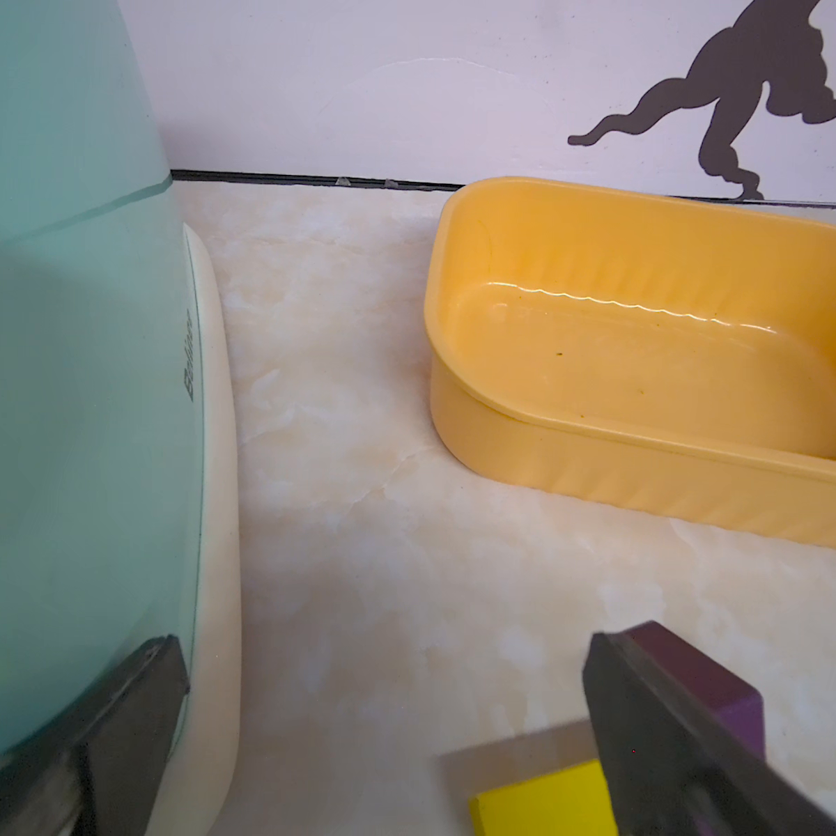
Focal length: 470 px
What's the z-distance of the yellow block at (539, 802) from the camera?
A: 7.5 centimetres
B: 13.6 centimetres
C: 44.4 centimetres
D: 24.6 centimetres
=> B: 13.6 centimetres
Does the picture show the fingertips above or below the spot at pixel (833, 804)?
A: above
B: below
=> A: above
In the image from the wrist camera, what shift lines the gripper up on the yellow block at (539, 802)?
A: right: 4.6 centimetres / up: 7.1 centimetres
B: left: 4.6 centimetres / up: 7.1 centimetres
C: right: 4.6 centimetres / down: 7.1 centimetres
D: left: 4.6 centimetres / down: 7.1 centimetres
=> C: right: 4.6 centimetres / down: 7.1 centimetres
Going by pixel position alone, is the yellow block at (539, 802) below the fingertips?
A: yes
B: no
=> A: yes
